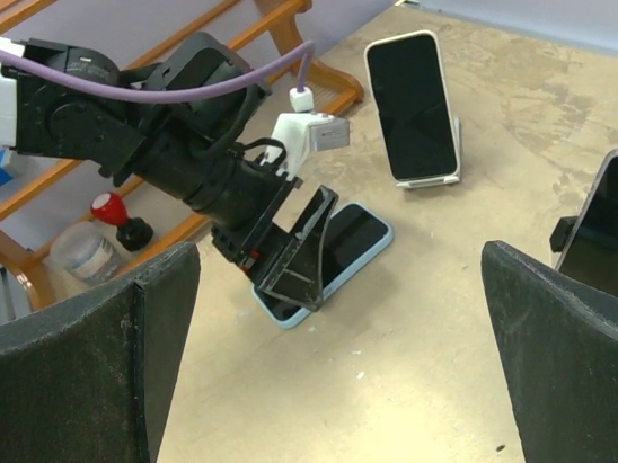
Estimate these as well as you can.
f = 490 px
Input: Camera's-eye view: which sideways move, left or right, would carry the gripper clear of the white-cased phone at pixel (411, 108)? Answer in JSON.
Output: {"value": "left"}
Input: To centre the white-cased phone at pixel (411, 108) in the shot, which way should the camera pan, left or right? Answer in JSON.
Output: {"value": "right"}
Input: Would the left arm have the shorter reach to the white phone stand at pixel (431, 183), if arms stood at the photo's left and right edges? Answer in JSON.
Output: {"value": "no"}
